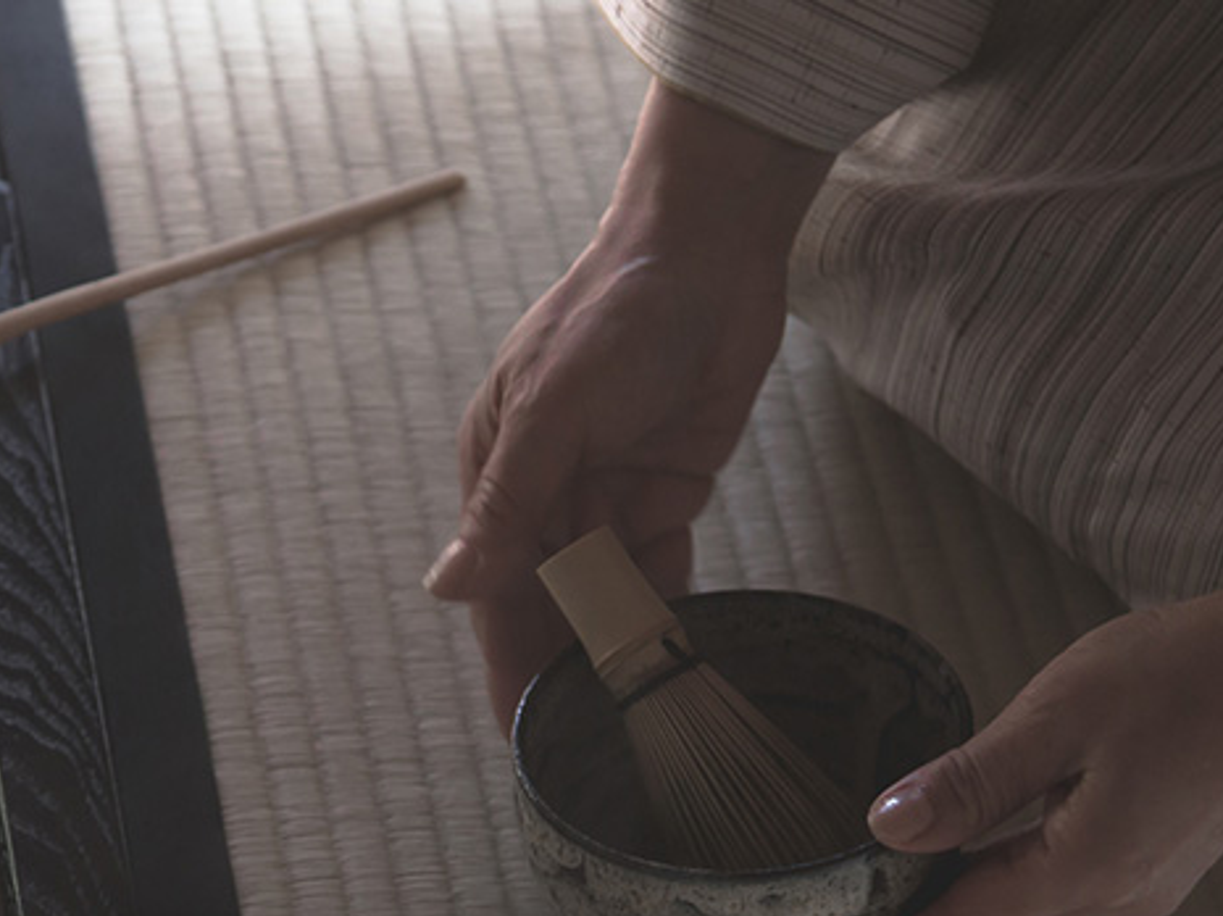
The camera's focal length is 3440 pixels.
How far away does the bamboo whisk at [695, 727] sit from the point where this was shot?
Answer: 0.859 m
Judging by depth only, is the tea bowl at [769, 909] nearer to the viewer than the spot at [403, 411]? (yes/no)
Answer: Yes
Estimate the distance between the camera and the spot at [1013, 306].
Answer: 0.973 m
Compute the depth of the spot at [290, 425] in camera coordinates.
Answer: 1.034 m
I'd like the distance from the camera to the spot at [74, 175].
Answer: 1.076 m
